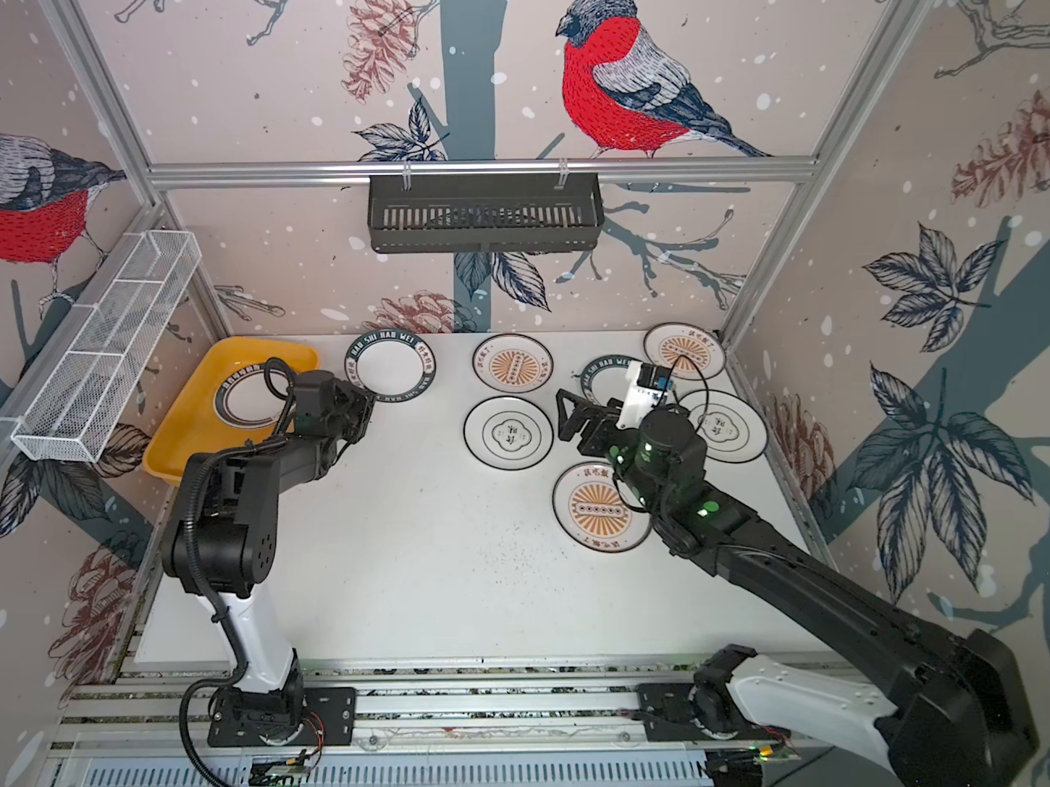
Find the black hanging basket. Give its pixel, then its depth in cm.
(442, 218), 107.2 cm
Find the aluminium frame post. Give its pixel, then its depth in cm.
(177, 219), 101.2 cm
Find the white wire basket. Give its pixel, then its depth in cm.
(84, 389), 73.5 cm
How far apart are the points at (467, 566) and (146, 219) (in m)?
0.828
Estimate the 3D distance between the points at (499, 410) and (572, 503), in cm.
24.0
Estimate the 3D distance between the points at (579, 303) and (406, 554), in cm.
67.8
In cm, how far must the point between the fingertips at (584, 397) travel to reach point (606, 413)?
10.5
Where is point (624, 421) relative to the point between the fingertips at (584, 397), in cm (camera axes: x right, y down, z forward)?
2.8, 2.8, -9.9
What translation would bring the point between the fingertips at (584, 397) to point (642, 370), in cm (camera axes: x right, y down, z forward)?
4.7, -3.8, -10.9
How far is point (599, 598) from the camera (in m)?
0.861
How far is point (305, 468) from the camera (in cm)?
70.2
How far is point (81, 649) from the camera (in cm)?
79.2
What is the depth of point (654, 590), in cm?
86.2
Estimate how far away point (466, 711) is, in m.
0.758
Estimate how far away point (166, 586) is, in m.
0.870
